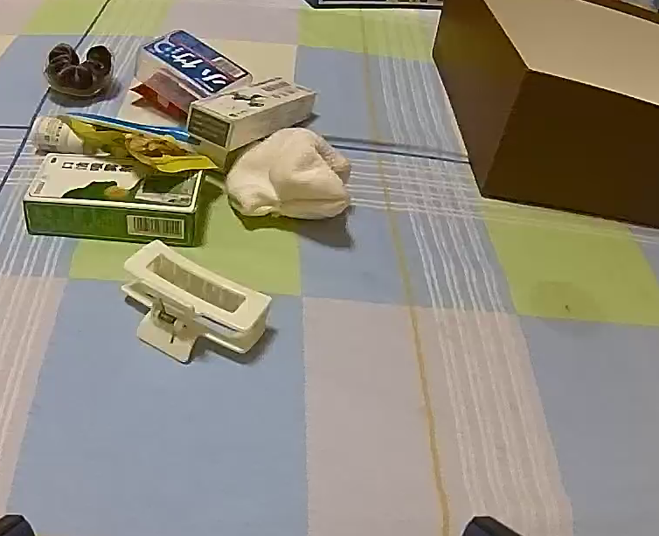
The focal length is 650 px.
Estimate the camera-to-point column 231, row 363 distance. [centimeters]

36 cm

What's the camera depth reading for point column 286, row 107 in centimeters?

50 cm

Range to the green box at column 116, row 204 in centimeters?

39 cm

